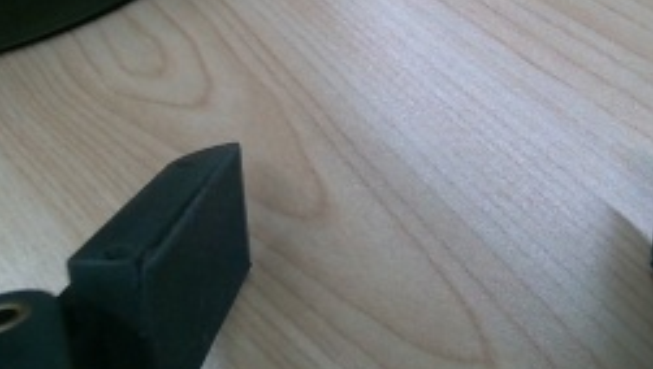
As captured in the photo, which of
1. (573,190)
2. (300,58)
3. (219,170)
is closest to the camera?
(219,170)

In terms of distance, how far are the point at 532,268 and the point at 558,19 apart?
60 mm

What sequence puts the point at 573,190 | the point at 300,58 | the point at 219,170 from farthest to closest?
the point at 300,58
the point at 573,190
the point at 219,170

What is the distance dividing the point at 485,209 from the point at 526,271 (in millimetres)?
14

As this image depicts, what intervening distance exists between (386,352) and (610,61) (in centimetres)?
7.9

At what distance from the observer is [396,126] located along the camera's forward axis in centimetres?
11.7

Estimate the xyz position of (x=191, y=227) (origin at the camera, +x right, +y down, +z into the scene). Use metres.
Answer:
(-0.016, 0.005, 0.073)

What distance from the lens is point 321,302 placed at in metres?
0.104

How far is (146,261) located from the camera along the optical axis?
6.4 cm

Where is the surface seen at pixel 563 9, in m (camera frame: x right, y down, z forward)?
(0.056, -0.041, 0.125)

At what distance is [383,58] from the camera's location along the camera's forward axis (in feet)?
0.408

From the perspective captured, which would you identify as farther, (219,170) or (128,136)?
(128,136)

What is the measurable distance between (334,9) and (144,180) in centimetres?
5.7

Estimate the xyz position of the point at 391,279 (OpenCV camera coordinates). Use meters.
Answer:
(0.012, 0.017, 0.104)

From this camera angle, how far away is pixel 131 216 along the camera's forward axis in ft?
0.237

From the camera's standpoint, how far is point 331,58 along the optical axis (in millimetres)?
126

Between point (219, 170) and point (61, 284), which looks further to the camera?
point (61, 284)

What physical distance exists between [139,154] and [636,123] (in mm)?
103

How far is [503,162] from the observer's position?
4.36 inches

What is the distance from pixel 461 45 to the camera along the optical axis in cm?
12.4

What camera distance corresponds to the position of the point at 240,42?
131mm

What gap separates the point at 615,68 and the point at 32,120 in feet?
0.416
